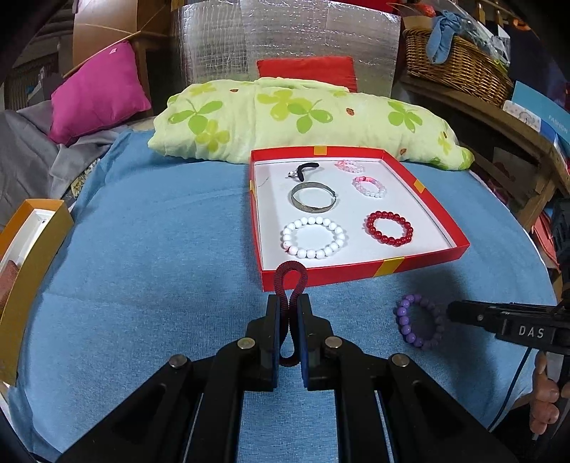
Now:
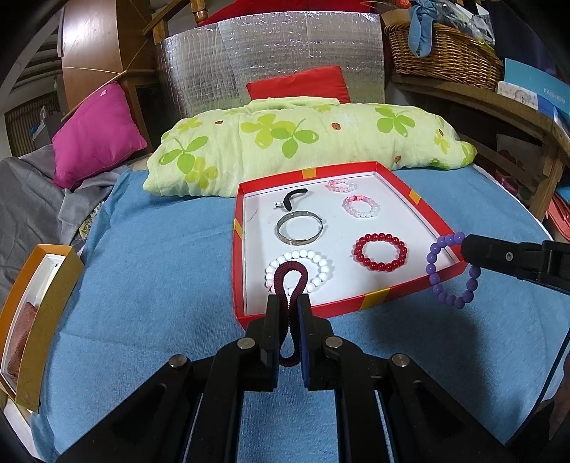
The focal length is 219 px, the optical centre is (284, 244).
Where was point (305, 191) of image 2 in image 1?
[316, 166]
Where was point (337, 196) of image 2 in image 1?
[346, 175]
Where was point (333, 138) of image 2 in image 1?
[346, 122]
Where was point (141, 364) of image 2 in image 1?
[141, 325]
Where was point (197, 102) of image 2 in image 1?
[205, 72]
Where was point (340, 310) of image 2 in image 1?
[356, 275]
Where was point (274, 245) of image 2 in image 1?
[288, 211]
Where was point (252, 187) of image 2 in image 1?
[263, 156]
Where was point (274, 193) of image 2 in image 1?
[285, 165]
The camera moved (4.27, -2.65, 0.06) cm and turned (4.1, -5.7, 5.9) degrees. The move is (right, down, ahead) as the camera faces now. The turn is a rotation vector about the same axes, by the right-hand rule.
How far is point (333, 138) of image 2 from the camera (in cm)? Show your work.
Match in image 1: (346, 122)
Lens distortion: too large to triangulate
Estimated depth ≈ 37.8 cm
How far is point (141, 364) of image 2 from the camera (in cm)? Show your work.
Match in image 1: (141, 325)
Lens distortion: too large to triangulate
Estimated depth ≈ 17.4 cm
